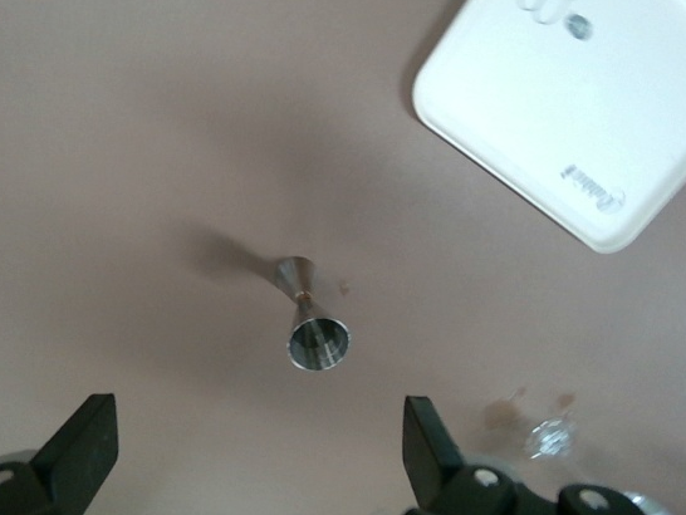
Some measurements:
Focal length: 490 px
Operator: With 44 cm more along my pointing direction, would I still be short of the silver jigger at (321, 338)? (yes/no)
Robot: No
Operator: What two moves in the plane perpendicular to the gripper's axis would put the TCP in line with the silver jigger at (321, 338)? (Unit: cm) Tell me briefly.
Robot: Move the gripper 3.4 cm right and 3.4 cm down.
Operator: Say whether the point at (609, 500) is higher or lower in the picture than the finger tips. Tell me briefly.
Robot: In the picture, the point at (609, 500) appears lower than the finger tips.
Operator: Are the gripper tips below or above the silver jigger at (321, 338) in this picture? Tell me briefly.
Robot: In the picture, the gripper tips are below the silver jigger at (321, 338).
